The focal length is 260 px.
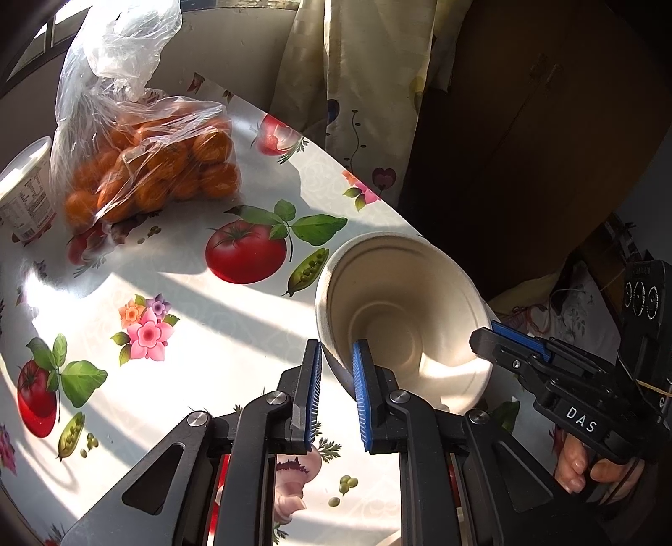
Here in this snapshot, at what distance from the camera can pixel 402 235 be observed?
0.17 m

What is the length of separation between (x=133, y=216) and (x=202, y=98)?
24.2 cm

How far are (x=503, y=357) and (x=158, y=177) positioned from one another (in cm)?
29.9

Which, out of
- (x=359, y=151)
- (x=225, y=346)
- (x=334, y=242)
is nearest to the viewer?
(x=225, y=346)

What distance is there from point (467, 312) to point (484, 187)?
707 millimetres

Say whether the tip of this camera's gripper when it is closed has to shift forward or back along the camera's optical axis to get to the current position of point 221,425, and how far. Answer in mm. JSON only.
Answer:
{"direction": "back", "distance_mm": 64}

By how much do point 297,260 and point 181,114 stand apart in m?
0.20

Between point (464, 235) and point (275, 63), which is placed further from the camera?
point (464, 235)

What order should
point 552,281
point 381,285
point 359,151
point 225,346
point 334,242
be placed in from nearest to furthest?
point 225,346 → point 381,285 → point 334,242 → point 359,151 → point 552,281

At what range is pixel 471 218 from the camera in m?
0.76

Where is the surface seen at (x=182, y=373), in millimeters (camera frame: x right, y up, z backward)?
(-100, -61, -141)

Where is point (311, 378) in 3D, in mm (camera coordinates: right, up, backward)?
(-9, -36, -91)

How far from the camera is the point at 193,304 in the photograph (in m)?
0.17

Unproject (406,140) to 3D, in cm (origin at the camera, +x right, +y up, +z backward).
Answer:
(12.1, 23.4, -37.2)

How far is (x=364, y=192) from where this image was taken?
0.799 feet

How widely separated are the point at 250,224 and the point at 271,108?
0.46 m

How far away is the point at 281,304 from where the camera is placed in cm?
18.6

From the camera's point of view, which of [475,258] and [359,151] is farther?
[475,258]

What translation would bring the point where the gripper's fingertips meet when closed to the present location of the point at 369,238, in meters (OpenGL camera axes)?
(0.023, 0.063, -0.034)

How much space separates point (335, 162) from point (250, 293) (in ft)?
0.52

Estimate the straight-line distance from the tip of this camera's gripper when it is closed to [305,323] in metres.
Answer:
0.06

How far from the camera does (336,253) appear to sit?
15.1cm

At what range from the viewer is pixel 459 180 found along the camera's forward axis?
0.72 m

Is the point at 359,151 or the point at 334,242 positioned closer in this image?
the point at 334,242

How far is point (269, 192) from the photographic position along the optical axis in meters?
0.24

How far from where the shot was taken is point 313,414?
7.8 cm

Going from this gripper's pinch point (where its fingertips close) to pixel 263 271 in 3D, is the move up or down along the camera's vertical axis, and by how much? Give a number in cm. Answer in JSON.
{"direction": "up", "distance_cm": 4.3}
